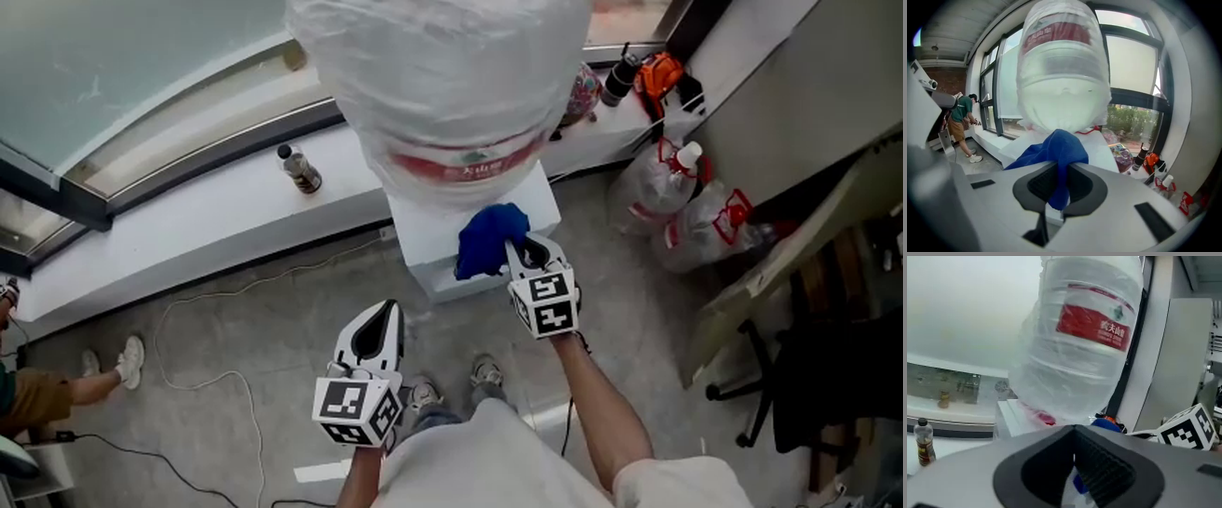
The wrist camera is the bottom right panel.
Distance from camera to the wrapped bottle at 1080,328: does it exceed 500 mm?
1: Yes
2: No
2
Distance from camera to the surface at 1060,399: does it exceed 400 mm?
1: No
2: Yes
1
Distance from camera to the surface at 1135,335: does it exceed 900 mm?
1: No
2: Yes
2
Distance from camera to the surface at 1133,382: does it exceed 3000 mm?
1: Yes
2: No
2
